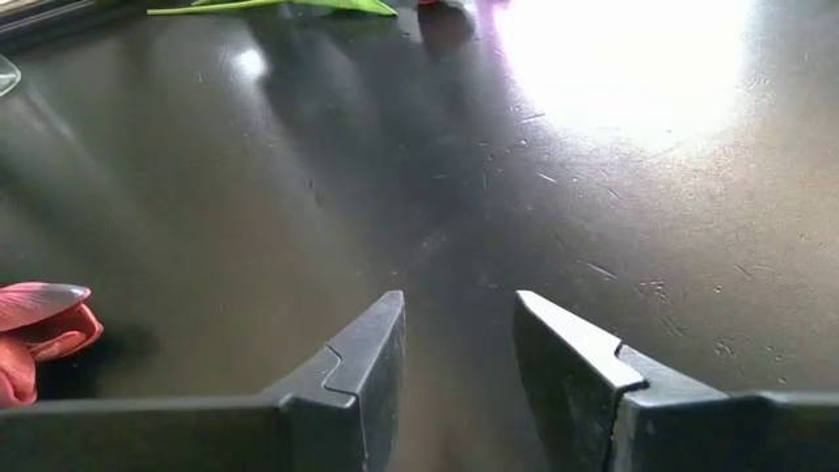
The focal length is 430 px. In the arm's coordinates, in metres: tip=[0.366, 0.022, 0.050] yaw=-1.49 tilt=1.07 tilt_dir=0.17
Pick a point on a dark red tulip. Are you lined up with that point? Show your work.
Dark red tulip: pixel (50, 327)
Going straight down, the gripper lands at: (485, 390)
Error right in the image ≈ -0.173 m
Error up in the image ≈ 0.026 m
Image right, in the arm's axes = (cos(yaw), sin(yaw)) = (cos(-1.49), sin(-1.49)) = (0.081, -0.997)
Image up, in the arm's axes = (-sin(yaw), cos(yaw)) = (0.997, 0.081)
Move = error right · image right + error up · image up = -0.173 · (0.081, -0.997) + 0.026 · (0.997, 0.081) = (0.012, 0.175) m
New position = tip + move = (0.366, 0.022) + (0.012, 0.175) = (0.378, 0.197) m
Length of the move = √(0.012² + 0.175²) = 0.175 m
Lined up (within 0.02 m)? 0.175 ≥ 0.02, so no
